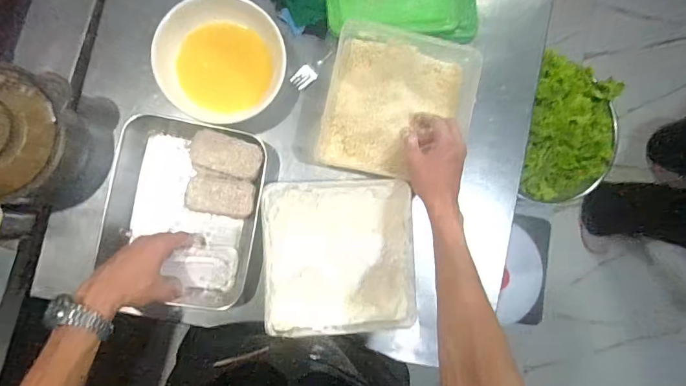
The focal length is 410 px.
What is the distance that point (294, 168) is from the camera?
0.64 m

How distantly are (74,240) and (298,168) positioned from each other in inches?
13.71

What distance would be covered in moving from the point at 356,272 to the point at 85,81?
1.633 feet

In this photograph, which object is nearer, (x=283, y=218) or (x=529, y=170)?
(x=283, y=218)

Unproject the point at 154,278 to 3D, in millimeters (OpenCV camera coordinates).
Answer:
(-235, 107, 512)

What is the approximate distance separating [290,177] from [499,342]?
14.64 inches

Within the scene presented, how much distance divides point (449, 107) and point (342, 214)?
0.792 feet

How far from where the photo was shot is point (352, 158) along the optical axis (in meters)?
0.63

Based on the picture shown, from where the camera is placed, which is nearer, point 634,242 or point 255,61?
point 255,61

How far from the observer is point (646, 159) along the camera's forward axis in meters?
1.40

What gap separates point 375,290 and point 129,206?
380mm

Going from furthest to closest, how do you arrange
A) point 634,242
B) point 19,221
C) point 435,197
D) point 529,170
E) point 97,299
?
point 634,242
point 529,170
point 19,221
point 435,197
point 97,299

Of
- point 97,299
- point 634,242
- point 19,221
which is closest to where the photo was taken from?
point 97,299

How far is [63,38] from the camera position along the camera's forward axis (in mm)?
639

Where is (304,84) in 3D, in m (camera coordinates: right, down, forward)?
(-0.060, -0.168, 0.635)

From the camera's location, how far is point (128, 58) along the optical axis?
0.64 m

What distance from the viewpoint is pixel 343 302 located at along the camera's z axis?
0.60 meters

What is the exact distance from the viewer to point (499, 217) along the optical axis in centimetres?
67.0

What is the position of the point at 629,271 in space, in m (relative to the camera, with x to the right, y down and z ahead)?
(0.986, 0.269, 1.415)

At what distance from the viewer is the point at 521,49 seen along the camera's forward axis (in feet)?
2.15

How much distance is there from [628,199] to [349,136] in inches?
48.42

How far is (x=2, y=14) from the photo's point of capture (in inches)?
22.45

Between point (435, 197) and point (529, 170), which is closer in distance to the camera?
point (435, 197)
